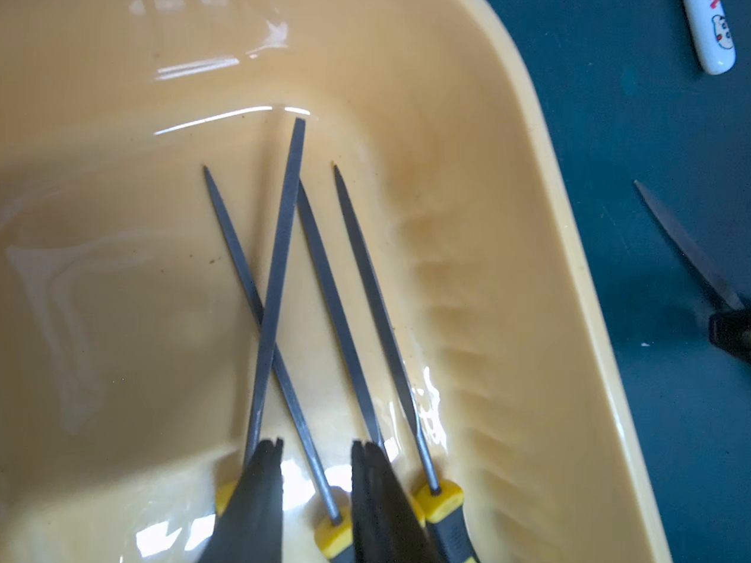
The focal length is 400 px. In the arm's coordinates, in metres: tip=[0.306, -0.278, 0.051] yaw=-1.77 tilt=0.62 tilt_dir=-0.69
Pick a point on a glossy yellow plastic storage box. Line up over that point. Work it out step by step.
Glossy yellow plastic storage box: pixel (8, 84)
Going straight down, the gripper lands at: (286, 415)
Error right in the image ≈ -0.072 m
Error up in the image ≈ 0.084 m
Image right, in the arm's axes = (cos(yaw), sin(yaw)) = (cos(-1.77), sin(-1.77)) = (-0.198, -0.980)
Image up, in the arm's axes = (-sin(yaw), cos(yaw)) = (0.980, -0.198)
Move = error right * image right + error up * image up = -0.072 * (-0.198, -0.980) + 0.084 * (0.980, -0.198) = (0.097, 0.054) m
New position = tip + move = (0.306, -0.278) + (0.097, 0.054) = (0.403, -0.224) m
Length of the move = sqrt(0.097^2 + 0.054^2) = 0.111 m
Lined up to begin with (within 0.02 m)? 0.111 >= 0.02, so no
